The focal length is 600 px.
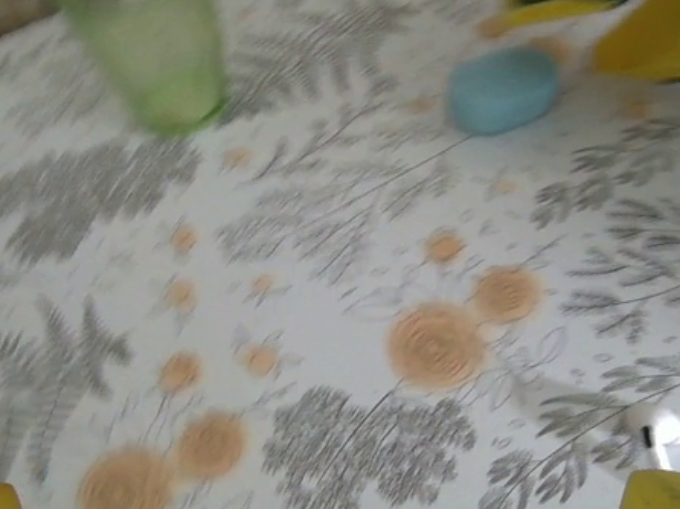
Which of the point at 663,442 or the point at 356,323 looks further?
the point at 356,323

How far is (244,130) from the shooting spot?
36.0cm

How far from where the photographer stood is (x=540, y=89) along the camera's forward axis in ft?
1.04

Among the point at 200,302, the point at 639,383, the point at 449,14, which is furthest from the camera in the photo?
the point at 449,14

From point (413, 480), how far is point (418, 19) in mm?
301

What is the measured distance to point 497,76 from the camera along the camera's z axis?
325 millimetres

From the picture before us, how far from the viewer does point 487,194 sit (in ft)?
1.02

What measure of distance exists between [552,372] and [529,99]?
0.15m

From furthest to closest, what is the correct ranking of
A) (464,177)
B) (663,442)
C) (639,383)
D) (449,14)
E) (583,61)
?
(449,14), (583,61), (464,177), (639,383), (663,442)

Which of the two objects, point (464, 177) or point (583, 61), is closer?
point (464, 177)

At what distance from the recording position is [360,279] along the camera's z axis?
288 mm

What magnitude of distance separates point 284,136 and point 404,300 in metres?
0.13

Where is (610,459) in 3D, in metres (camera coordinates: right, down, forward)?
(0.104, 0.079, 0.228)

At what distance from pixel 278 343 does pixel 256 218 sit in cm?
7.7

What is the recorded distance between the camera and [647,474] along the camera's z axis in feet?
0.29

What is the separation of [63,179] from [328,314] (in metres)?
0.19

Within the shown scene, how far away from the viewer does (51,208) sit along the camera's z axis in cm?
34.0

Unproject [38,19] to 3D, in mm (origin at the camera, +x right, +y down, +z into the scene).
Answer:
(-243, -190, 475)

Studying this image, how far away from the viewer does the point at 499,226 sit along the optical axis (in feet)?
0.98

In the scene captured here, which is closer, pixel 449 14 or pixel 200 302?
pixel 200 302

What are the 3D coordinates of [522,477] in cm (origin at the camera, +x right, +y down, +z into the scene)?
(7.0, 8.6, 22.7)

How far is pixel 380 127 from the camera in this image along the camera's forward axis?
13.69 inches

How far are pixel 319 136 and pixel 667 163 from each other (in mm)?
183
